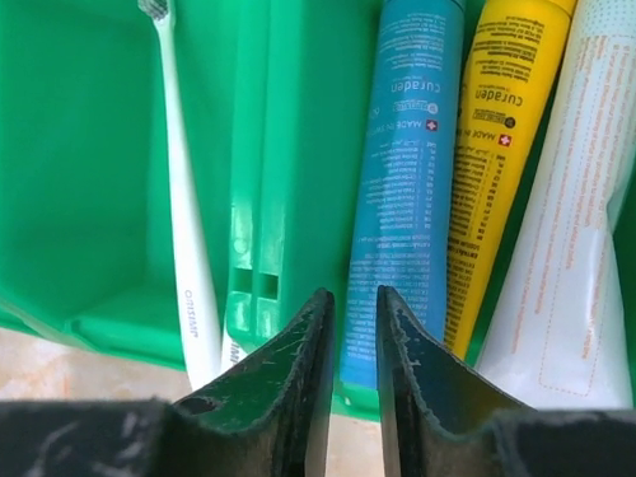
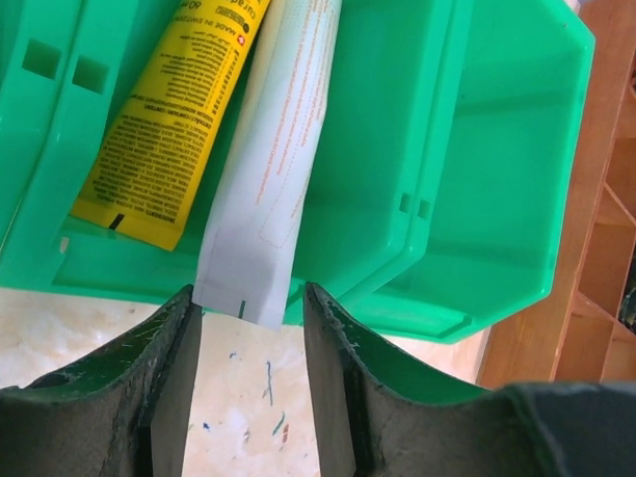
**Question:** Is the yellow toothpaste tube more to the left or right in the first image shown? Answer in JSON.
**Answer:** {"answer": "right"}

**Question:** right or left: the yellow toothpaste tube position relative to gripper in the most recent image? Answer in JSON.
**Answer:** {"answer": "left"}

